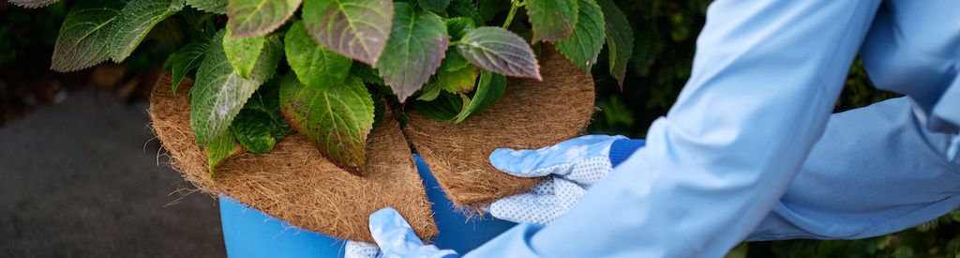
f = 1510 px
Q: I want to know how far the gardening glove near (560, 172) is from the camera. [m] Tell me briefly.
A: From the viewpoint of this photo, the gardening glove near (560, 172) is 1.50 metres away.
